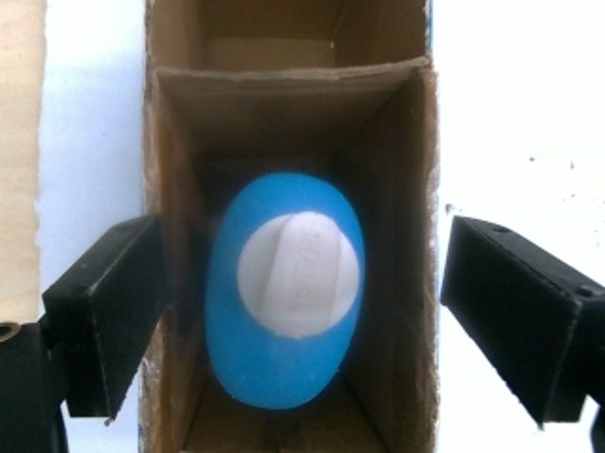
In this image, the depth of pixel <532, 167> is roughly 32.7 cm.
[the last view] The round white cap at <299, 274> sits 10.3 cm from the camera.
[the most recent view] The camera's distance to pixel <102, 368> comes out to 7.0 cm.
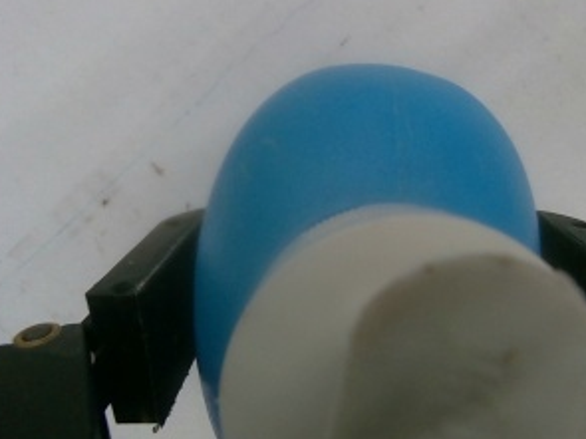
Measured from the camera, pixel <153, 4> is 21.1 cm away.
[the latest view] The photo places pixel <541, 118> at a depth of 21.0 cm.
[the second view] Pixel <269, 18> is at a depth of 21.0 cm.
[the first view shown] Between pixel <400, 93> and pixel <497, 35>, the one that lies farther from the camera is pixel <497, 35>.
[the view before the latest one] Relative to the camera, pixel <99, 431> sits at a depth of 28.1 cm.
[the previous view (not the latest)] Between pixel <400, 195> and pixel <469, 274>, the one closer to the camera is pixel <469, 274>.
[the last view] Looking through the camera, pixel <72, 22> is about 21.4 cm away.
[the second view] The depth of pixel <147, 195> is 22.3 cm.
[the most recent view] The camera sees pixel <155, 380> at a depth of 7.6 cm.
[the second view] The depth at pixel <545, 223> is 9.4 cm.
